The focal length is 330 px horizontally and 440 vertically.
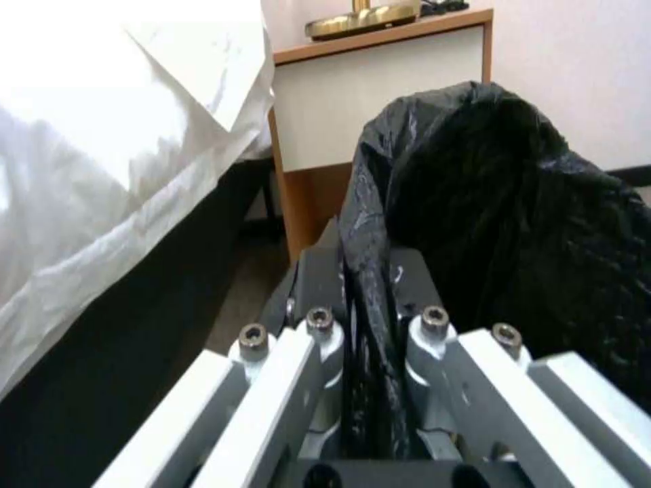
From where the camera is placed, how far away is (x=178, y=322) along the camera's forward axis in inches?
18.08

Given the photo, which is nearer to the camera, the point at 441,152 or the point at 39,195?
the point at 441,152

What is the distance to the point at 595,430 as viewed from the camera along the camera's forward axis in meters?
0.064

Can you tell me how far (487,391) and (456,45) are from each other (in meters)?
0.572

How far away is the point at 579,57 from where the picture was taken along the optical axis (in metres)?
0.875

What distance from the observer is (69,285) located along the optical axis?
0.249m

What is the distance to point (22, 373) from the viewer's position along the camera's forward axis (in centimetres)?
22.4

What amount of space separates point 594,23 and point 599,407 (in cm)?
110.8

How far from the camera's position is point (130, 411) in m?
0.360

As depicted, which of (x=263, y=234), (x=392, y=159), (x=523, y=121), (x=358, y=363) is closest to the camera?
(x=358, y=363)

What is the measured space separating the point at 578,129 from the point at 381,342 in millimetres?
1140

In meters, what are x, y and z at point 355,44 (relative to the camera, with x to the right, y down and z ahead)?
(0.053, -0.249, 0.554)

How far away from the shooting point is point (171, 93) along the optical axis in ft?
1.176

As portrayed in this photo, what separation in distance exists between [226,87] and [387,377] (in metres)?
0.365

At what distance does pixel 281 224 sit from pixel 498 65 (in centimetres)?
73.5

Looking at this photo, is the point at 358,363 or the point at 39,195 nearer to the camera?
the point at 358,363

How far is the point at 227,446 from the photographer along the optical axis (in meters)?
0.060

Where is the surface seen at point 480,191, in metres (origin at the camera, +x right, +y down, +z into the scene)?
(0.089, -0.021, 0.187)

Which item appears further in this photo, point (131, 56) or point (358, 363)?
point (131, 56)

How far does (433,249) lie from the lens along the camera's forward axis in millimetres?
193

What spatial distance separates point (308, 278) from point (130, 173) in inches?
10.14

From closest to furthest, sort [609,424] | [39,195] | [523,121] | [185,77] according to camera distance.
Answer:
[609,424] → [523,121] → [39,195] → [185,77]

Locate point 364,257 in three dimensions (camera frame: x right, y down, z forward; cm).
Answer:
(1.4, 0.4, 11.4)
